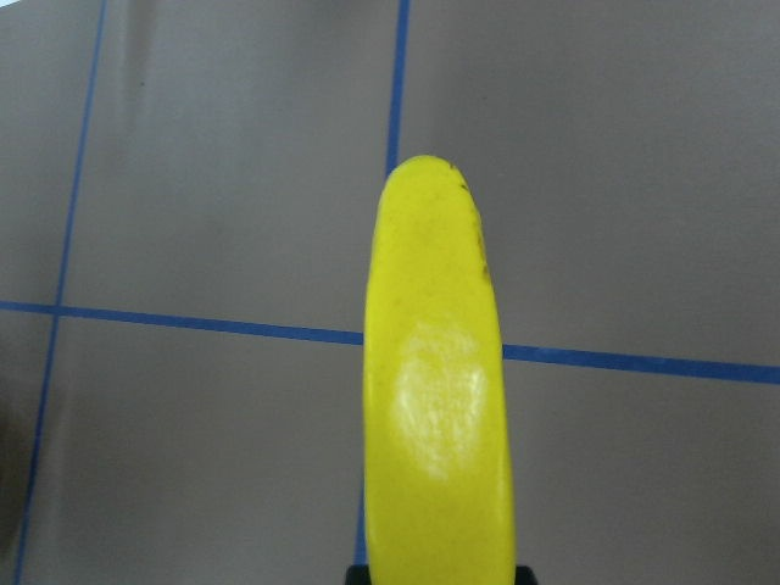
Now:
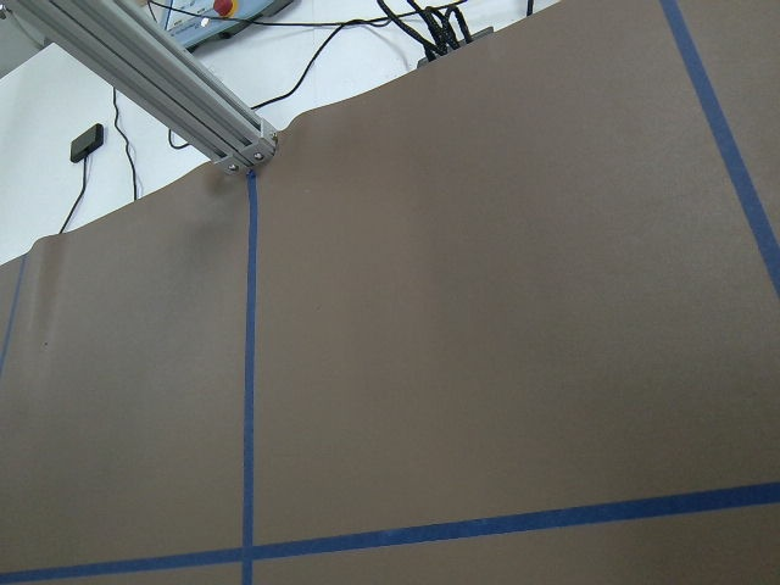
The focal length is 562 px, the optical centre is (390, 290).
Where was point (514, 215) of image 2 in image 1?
out of view
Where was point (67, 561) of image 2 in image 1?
[175, 312]
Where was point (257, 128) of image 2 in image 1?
out of view
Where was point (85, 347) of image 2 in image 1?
[191, 95]
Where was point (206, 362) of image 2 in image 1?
[341, 136]
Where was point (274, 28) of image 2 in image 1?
out of view
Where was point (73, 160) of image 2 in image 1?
out of view
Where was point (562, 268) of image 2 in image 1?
out of view
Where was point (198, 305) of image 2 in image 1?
[333, 67]
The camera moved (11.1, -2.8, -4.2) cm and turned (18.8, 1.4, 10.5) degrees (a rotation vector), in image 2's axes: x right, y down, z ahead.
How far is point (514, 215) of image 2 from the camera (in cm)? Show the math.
Match in image 1: out of view, so can't triangulate
Estimated depth ≈ 42.5 cm
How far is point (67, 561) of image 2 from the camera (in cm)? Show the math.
Match in image 1: (175, 312)
Lens distortion: small
Without the rotation = (175, 312) rotated by (-18.8, -1.4, -10.5) degrees = (167, 552)
Shift in x = 167 - 67 = 100 px
Pixels from centre = 167 - 390 = -223 px
Depth = (focal length · move right - pixels from centre · move ahead) / shift = (562 · 11.1 - (-223) · (-4.2)) / 100 = (6238.2 - 936.6) / 100 = 5301.6 / 100 = 53.0 cm
